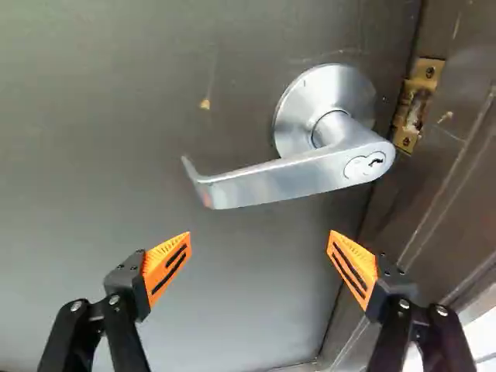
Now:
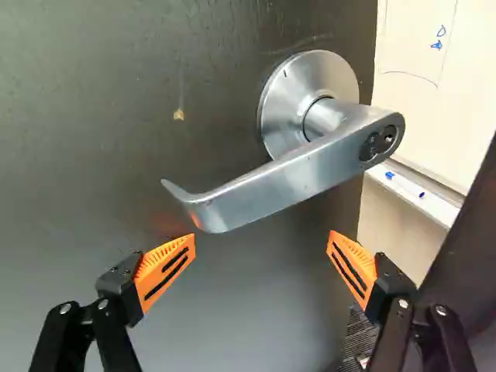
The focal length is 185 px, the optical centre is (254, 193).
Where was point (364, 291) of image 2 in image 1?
on the gripper
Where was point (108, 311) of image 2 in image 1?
on the gripper
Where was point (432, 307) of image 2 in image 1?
on the gripper
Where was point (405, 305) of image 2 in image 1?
on the gripper
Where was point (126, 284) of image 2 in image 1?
on the gripper
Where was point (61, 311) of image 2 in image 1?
on the gripper
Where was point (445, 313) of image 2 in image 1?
on the gripper
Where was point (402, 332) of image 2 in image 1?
on the gripper
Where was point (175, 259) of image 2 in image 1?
on the gripper
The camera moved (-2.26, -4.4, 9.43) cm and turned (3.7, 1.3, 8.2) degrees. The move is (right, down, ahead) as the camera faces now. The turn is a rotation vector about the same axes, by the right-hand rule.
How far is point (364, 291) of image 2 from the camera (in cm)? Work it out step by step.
Match in image 1: it moves with the camera, so can't triangulate
Estimated depth ≈ 12.4 cm
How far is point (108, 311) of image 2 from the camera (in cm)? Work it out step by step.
Match in image 1: it moves with the camera, so can't triangulate
Estimated depth ≈ 9.6 cm
